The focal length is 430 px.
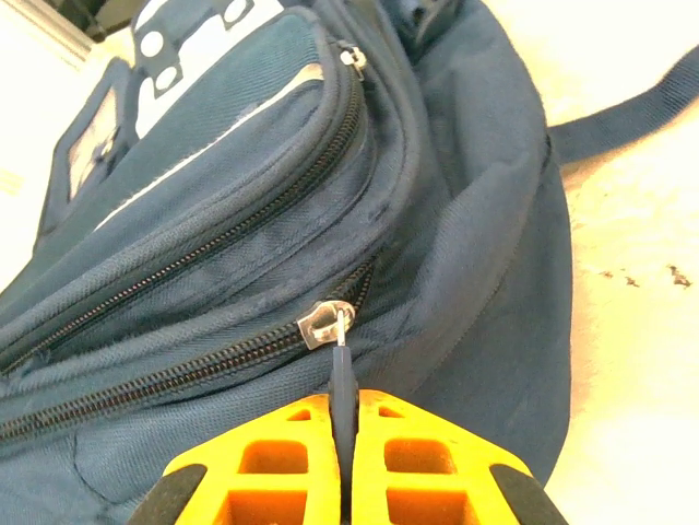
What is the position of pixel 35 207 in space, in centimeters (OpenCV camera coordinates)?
(-40.6, -6.9, 54.3)

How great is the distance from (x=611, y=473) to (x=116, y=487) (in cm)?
17.2

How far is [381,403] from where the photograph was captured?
8.5 centimetres

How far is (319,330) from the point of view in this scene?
11.1cm

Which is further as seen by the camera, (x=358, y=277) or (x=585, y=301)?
(x=585, y=301)

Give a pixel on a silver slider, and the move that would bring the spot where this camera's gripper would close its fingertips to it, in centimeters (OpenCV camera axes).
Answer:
(324, 324), offset (-0.8, -1.9, 1.8)

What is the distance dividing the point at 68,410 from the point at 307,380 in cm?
7.3

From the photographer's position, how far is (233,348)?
0.370ft

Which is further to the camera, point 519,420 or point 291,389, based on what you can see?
point 519,420

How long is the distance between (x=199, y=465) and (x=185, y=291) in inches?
2.78

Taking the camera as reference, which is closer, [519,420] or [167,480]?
[167,480]

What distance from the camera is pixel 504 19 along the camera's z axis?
0.880 feet

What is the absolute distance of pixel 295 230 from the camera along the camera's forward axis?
0.122m

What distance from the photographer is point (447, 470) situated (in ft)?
0.223

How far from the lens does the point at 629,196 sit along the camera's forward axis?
19.3 centimetres

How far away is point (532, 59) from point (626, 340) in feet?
0.549

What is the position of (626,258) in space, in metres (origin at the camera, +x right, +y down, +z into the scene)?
(0.120, -0.001, 0.185)

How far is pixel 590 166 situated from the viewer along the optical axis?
0.207 metres
